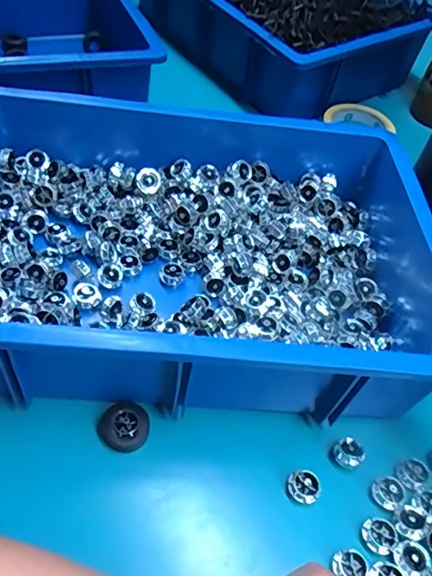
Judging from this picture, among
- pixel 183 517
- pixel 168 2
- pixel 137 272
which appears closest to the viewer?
pixel 183 517

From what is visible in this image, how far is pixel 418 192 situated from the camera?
0.503 m

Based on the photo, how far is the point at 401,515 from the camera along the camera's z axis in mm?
382

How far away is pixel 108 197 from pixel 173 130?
12.4 centimetres

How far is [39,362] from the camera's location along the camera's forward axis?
1.146 ft

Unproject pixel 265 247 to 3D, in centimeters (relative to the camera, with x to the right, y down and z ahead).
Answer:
(5.3, -4.4, 54.0)

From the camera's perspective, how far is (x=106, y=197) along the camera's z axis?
56.0 centimetres

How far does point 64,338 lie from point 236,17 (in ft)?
1.989

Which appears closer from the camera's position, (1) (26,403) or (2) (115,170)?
(1) (26,403)

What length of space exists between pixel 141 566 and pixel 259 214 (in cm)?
35.9

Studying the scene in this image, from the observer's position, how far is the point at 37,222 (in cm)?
52.7

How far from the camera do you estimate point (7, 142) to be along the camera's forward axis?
562 millimetres

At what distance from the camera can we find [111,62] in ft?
2.001

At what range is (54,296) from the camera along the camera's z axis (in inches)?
17.97

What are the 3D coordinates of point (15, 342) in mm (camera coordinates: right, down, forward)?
(-133, 36, 320)

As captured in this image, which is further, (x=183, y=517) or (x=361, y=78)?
(x=361, y=78)

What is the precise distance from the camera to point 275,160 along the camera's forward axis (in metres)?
0.593

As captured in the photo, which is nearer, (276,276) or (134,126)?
(276,276)

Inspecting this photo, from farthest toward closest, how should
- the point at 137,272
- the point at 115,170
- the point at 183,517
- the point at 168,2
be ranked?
1. the point at 168,2
2. the point at 115,170
3. the point at 137,272
4. the point at 183,517

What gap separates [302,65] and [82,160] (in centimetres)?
32.6

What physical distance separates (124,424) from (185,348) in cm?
10.7

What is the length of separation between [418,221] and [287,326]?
15.9cm

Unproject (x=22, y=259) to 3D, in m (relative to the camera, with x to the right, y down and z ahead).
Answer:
(-0.194, -0.029, 0.488)
